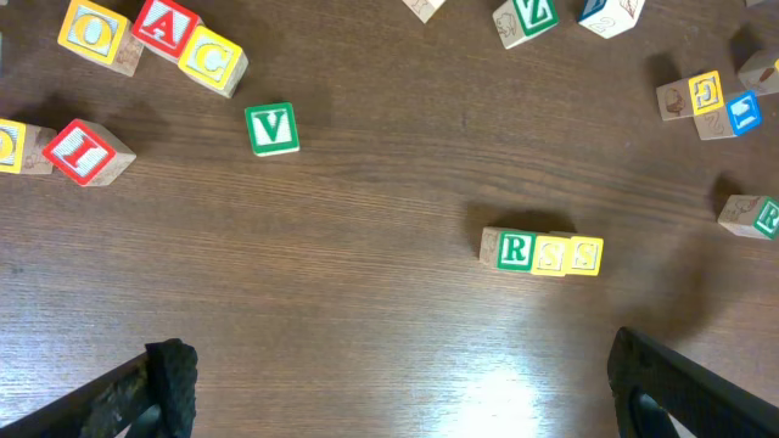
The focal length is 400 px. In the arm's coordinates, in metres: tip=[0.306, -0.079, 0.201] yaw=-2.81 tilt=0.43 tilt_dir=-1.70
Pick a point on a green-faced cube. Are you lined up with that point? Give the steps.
Green-faced cube: pixel (272, 117)
Going straight down, the gripper lands at: (333, 243)
Offset right in the picture ≈ -0.042 m
Offset up in the picture ≈ 0.088 m
Picture right, in the arm's axes = (cos(yaw), sin(yaw)) = (cos(-2.81), sin(-2.81)) = (-0.946, -0.326)
Picture up, in the arm's axes = (-sin(yaw), cos(yaw)) = (0.326, -0.946)
Move = offset right · picture right + offset up · picture up = -0.042 · (-0.946, -0.326) + 0.088 · (0.326, -0.946) = (0.068, -0.070) m
Goal = tip + move = (0.306, -0.079) + (0.068, -0.070) = (0.374, -0.149) m
Distance to move = √(0.068² + (-0.070)²) = 0.098 m
Lined up (within 0.02 m)? 0.098 ≥ 0.02, so no
